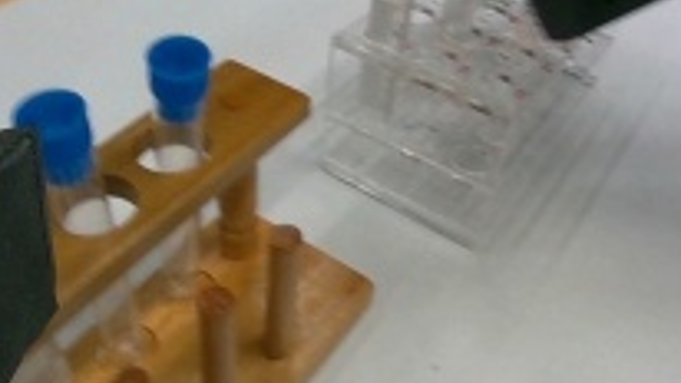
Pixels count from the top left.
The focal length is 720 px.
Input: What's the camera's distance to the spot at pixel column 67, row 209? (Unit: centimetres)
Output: approx. 17.8 centimetres
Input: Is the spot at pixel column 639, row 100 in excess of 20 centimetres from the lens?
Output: yes
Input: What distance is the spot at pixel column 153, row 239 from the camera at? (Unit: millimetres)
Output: approx. 189 millimetres
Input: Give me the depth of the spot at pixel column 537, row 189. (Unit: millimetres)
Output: approx. 334 millimetres
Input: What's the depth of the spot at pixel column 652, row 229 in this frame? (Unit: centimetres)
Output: approx. 32.1 centimetres
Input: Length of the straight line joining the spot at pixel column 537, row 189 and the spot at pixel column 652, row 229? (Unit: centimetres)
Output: approx. 5.2 centimetres
